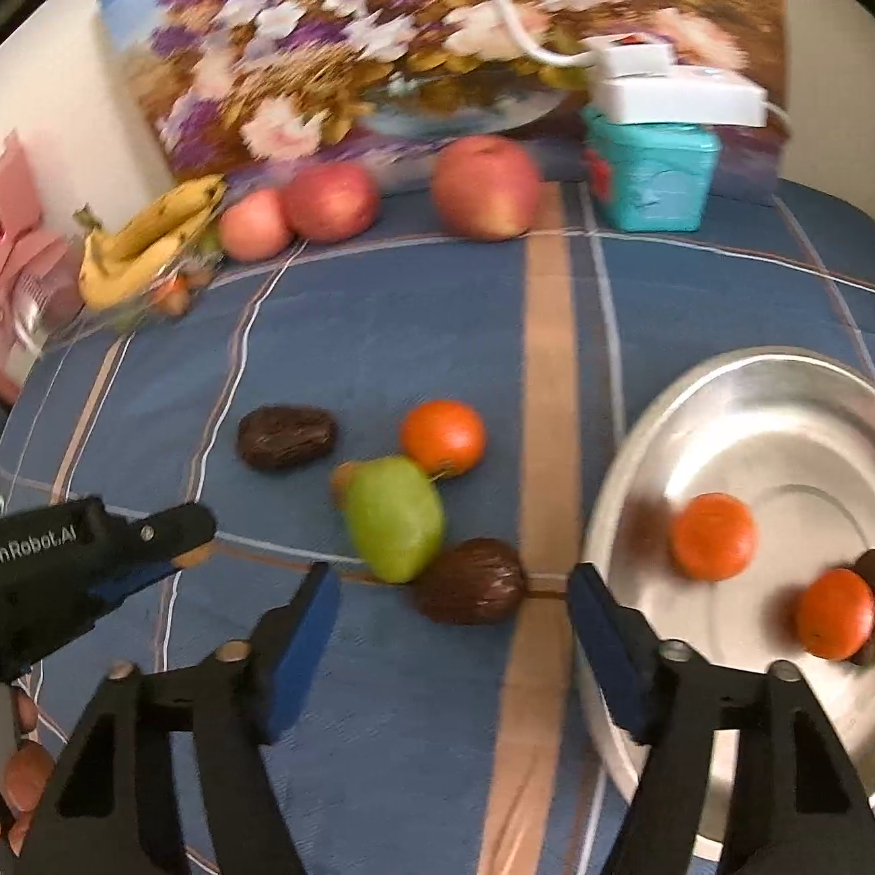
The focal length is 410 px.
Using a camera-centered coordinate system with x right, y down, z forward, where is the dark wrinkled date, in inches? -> 0.3, 1.7, 5.7
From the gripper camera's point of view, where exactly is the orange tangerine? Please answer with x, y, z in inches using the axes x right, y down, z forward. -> -0.1, -0.4, 6.6
